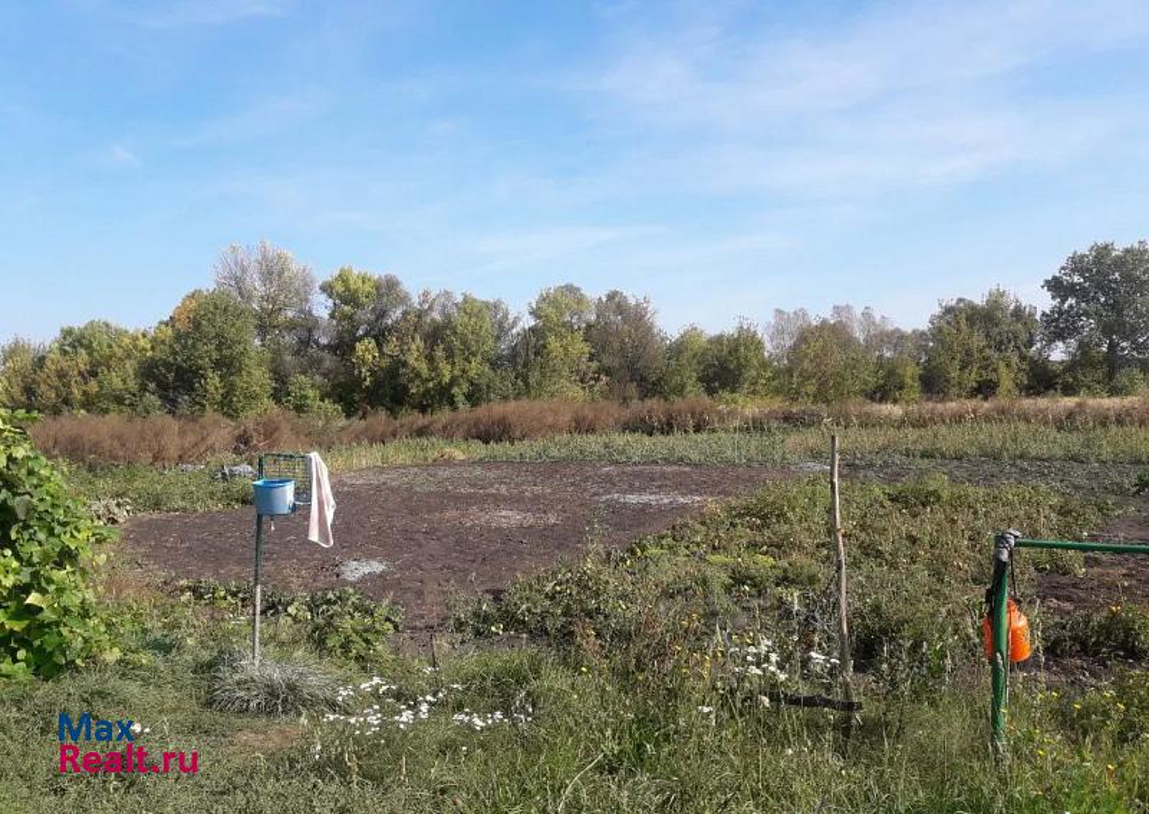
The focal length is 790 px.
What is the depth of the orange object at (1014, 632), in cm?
342.6
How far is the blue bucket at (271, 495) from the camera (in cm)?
443.8
